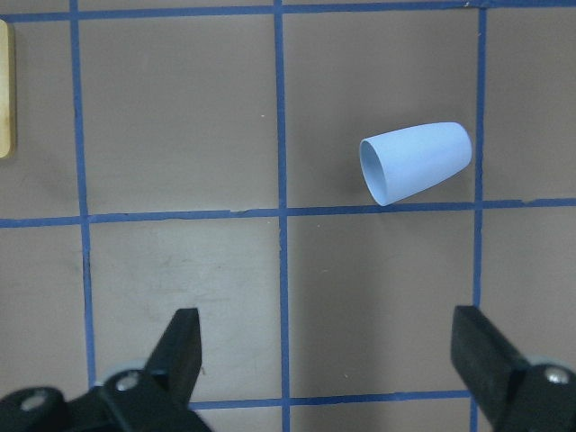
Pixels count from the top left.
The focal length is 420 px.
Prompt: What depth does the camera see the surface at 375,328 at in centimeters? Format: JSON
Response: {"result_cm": 52.7}

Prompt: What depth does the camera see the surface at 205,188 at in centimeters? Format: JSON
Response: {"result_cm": 50.9}

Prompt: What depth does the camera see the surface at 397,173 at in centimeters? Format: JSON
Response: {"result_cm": 43.6}

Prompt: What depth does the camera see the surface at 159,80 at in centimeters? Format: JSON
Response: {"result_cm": 49.8}

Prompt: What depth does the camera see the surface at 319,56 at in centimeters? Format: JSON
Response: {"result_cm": 50.0}

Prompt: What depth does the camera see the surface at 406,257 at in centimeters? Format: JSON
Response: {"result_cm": 52.1}

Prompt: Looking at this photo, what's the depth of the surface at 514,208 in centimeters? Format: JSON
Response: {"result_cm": 52.0}

